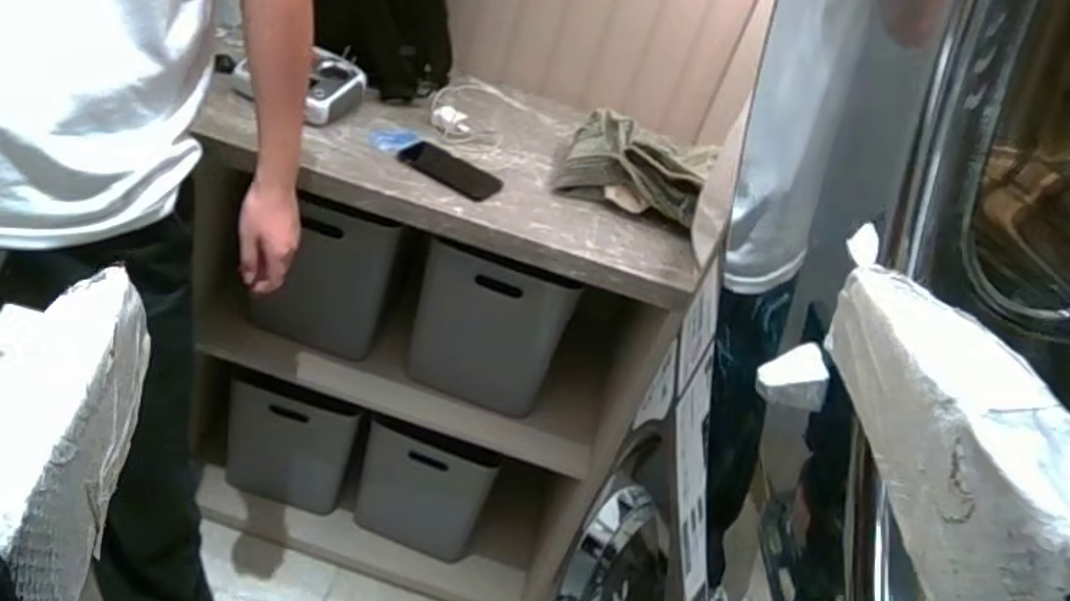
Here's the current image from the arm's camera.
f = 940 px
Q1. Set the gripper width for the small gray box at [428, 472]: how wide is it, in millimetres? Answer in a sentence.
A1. The true width of the small gray box at [428, 472] is 228 mm.

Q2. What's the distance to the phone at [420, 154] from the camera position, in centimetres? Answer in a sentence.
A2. The phone at [420, 154] is at a depth of 139.3 cm.

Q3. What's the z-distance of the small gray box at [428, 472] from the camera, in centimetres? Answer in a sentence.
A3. From where the picture was taken, the small gray box at [428, 472] is about 170.5 cm away.

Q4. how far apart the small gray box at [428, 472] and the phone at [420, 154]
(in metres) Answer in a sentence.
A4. The real-world distance between the small gray box at [428, 472] and the phone at [420, 154] is approximately 0.607 m.

